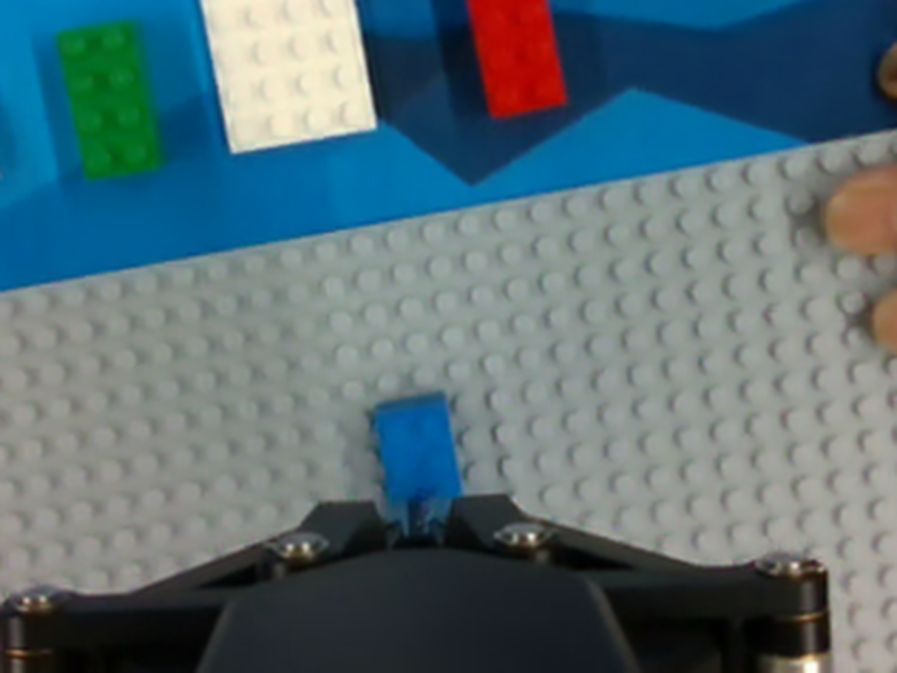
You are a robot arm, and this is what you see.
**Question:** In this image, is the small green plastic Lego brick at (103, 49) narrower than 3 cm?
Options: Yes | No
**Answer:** Yes

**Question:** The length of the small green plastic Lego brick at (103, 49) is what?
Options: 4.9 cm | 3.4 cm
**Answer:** 3.4 cm

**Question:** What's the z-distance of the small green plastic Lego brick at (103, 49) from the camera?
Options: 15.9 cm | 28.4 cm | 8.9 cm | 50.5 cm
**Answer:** 28.4 cm

